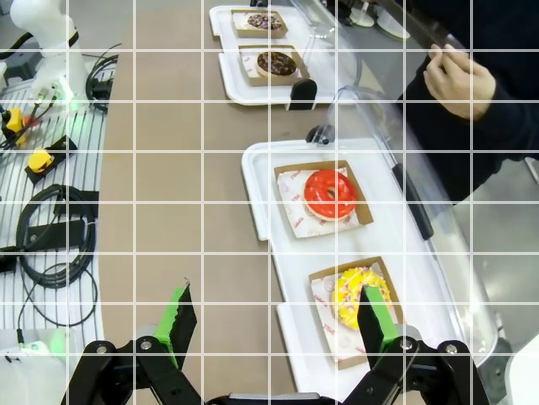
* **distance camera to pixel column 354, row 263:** 44.7 cm
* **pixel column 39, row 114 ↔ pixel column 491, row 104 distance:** 99.8 cm
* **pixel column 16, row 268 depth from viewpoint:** 49.1 cm
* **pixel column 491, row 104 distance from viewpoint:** 31.7 cm
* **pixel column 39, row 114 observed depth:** 64.4 cm
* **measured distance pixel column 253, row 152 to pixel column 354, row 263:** 25.0 cm
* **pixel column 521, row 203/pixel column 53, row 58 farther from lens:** Pixel column 521, row 203
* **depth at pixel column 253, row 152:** 52.0 cm
